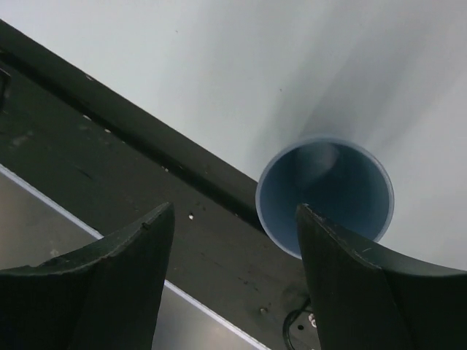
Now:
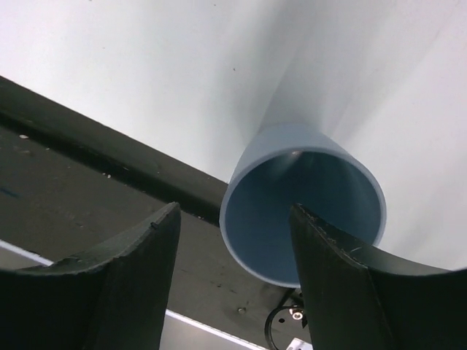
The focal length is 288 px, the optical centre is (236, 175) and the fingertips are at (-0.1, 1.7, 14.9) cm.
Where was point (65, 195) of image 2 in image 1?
[129, 182]
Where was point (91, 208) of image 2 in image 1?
[147, 196]
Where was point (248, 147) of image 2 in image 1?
[284, 151]
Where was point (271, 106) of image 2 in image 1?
[309, 119]
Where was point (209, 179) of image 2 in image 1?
[249, 181]
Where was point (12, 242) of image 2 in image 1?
[80, 217]
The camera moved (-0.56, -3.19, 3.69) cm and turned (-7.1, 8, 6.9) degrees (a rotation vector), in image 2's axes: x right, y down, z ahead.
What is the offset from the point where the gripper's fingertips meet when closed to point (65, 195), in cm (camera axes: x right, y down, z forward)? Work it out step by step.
In image 1: (129, 182)
Lens distortion: small
With the camera's turn undone = (129, 182) rotated by (7.1, -8, -6.9) degrees = (80, 162)
Disparity in y = 162 - 195 = -33 px
Pixels from centre = 162 - 175 = -13 px
Depth = (focal length * move down - pixels from centre * move ahead) / disparity = (288 * (-3.19) - (-13) * 3.69) / (-33) = (-918.72 - (-47.97)) / (-33) = -870.75 / (-33) = 26.4 cm
Right of the camera = (x - centre x) * depth / focal length = (65 - 236) * 26.4 / 288 = -15.7 cm
Down from the camera = (y - centre y) * depth / focal length = (195 - 175) * 26.4 / 288 = 1.8 cm
Offset = (right, down, depth) - fingertips = (-15.7, 1.8, 26.4) - (-0.1, 1.7, 14.9) = (-15.6, 0.1, 11.5) cm
Between the fingers? no
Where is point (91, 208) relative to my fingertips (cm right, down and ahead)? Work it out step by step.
In image 1: (147, 196)
Lens distortion: small
With the camera's turn undone = (147, 196) rotated by (7.1, -8, -6.9) degrees = (102, 174)
Disparity in y = 174 - 208 = -34 px
Pixels from centre = 174 - 175 = -1 px
Depth = (focal length * move down - pixels from centre * move ahead) / disparity = (288 * (-3.19) - (-1) * 3.69) / (-34) = (-918.72 - (-3.69)) / (-34) = -915.03 / (-34) = 26.9 cm
Right of the camera = (x - centre x) * depth / focal length = (91 - 236) * 26.9 / 288 = -13.5 cm
Down from the camera = (y - centre y) * depth / focal length = (208 - 175) * 26.9 / 288 = 3.1 cm
Offset = (right, down, depth) - fingertips = (-13.5, 3.1, 26.9) - (-0.1, 1.7, 14.9) = (-13.4, 1.4, 12.0) cm
Between the fingers? no
